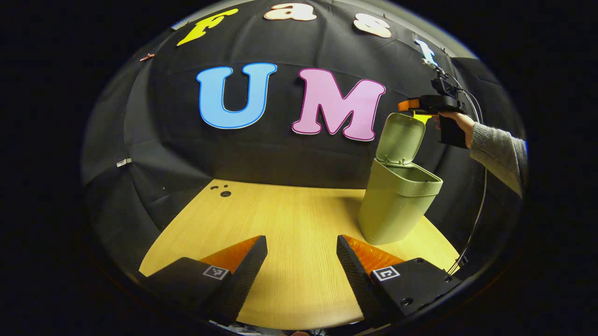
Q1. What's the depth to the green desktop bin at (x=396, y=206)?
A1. 0.331 metres

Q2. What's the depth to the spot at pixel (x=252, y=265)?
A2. 0.093 metres

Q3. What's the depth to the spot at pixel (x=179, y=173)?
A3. 0.586 metres

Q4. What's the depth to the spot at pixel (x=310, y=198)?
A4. 0.684 metres

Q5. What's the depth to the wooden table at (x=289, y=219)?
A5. 0.530 metres

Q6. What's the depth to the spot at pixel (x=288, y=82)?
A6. 0.432 metres

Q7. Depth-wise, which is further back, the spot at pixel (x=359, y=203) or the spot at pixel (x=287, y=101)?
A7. the spot at pixel (x=359, y=203)

